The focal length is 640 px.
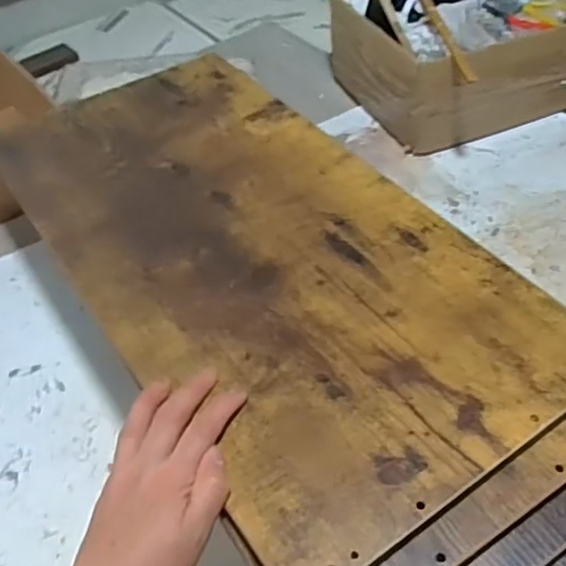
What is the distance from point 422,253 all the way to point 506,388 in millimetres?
142

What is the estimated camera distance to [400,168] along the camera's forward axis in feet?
2.725

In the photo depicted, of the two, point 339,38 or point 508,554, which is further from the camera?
point 339,38

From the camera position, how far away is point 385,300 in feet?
1.544

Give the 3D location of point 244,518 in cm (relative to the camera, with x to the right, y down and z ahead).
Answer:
(-2.2, 13.6, 36.0)

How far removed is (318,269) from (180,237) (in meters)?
0.124

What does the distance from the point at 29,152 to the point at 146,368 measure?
314mm

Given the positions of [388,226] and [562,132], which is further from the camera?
[562,132]

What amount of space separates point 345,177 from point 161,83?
278mm

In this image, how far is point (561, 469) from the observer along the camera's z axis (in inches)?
14.52

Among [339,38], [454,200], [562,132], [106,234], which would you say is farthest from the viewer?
[339,38]

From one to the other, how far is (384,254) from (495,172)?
0.378 meters

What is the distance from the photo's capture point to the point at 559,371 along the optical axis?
405 mm

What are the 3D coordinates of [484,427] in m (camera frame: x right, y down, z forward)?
(0.126, 0.091, 0.382)

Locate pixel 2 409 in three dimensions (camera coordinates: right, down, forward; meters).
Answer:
(-0.265, 0.122, 0.631)

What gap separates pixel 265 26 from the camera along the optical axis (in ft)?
3.916

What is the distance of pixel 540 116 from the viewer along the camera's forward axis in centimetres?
89.1

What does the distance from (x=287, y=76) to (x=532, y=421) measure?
79.9 cm

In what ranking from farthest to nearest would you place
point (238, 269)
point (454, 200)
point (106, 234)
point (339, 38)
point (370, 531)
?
1. point (339, 38)
2. point (454, 200)
3. point (106, 234)
4. point (238, 269)
5. point (370, 531)

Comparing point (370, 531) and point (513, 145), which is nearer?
point (370, 531)

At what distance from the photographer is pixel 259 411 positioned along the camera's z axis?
0.412m

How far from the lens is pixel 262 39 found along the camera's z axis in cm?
115.5

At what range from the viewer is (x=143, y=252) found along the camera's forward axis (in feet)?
1.762
